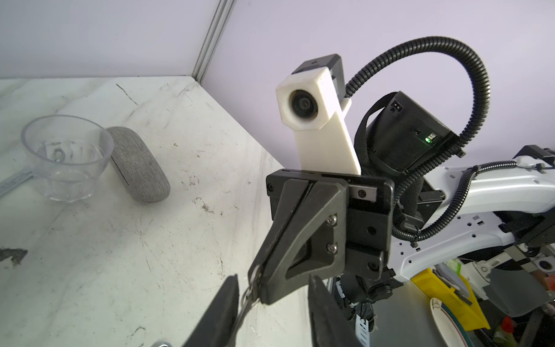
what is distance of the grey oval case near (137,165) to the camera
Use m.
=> about 0.348 m
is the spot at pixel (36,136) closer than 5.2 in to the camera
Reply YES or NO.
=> NO
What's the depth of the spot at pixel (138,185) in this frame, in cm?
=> about 33.3 cm
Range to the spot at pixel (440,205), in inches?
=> about 9.6 in
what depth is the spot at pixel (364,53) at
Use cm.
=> about 57.8 cm
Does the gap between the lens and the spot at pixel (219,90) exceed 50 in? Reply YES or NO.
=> NO
